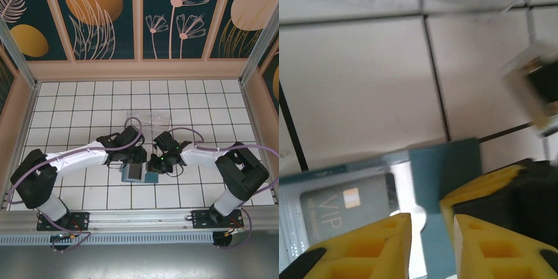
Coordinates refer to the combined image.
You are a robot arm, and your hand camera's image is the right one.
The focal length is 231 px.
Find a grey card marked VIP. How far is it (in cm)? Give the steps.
Pixel: (343, 203)
Endpoints: (304, 220), (388, 199)
Size in the image = sqrt((388 - 304)^2 + (220 - 199)^2) = 87 px
Physical size ≈ 5.1 cm
Depth = focal length * physical size / size in the image = 231 * 5.1 / 87 = 13.5 cm
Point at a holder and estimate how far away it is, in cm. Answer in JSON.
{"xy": [445, 163], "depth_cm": 17.5}
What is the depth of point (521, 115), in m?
0.20
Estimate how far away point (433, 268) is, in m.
0.18
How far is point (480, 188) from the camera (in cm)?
14.6
